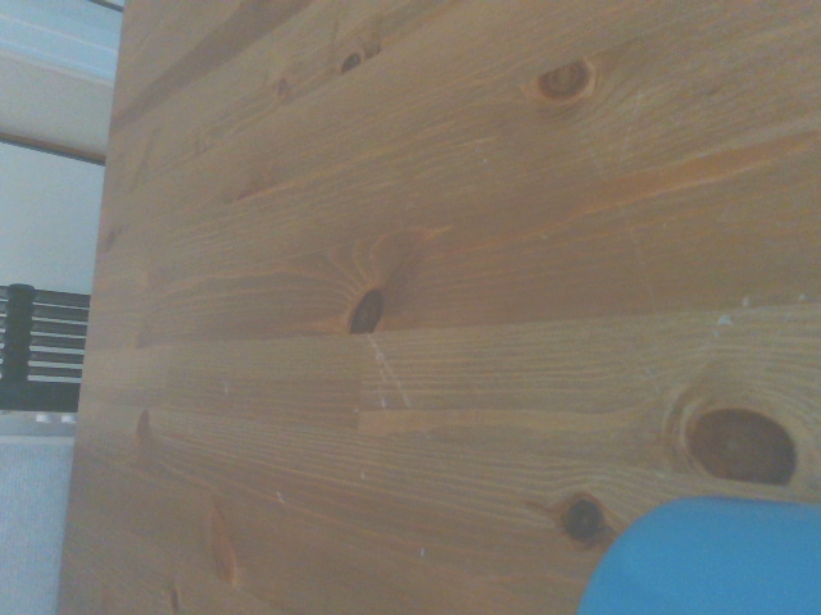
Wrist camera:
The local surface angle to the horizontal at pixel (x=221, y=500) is 0°.
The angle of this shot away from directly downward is 53°.
